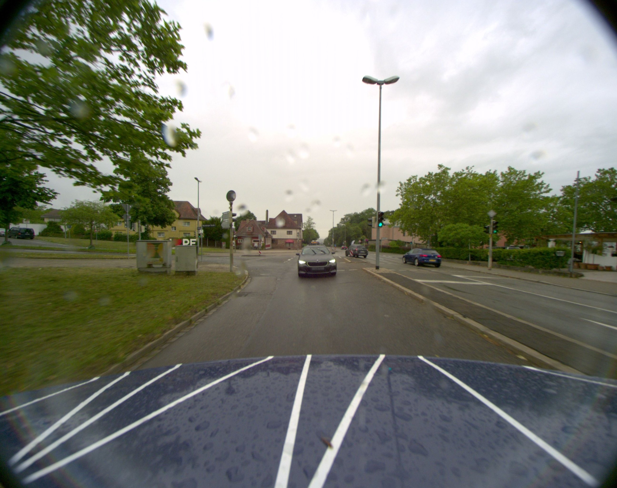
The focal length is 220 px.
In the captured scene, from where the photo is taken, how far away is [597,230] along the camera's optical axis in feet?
105

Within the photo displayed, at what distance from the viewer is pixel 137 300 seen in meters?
5.66

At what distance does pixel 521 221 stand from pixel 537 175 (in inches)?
204

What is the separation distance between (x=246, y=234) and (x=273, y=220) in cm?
1256

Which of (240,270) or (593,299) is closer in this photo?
(593,299)

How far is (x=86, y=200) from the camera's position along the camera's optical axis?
24.6 m

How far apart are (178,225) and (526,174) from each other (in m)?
63.6

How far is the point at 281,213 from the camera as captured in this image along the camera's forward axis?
65056mm

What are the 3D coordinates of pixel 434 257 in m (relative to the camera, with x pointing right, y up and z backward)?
(8.84, -0.76, -15.36)

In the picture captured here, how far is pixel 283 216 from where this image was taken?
64.4m

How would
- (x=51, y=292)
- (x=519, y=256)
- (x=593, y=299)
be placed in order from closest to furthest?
(x=51, y=292)
(x=593, y=299)
(x=519, y=256)

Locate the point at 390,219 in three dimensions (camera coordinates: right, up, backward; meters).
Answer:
(11.26, 3.73, -30.16)

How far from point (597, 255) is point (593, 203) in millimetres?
33864

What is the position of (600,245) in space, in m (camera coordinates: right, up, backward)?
(20.03, 0.08, -14.91)

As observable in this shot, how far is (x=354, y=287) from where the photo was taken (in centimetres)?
816

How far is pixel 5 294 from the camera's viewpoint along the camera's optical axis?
530 centimetres

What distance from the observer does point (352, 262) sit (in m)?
17.8

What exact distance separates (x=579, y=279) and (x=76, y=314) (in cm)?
1953

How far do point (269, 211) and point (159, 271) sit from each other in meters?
59.1

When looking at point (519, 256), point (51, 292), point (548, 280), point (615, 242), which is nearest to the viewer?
point (51, 292)

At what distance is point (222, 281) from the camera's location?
8.99 meters

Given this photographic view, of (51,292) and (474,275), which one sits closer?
(51,292)
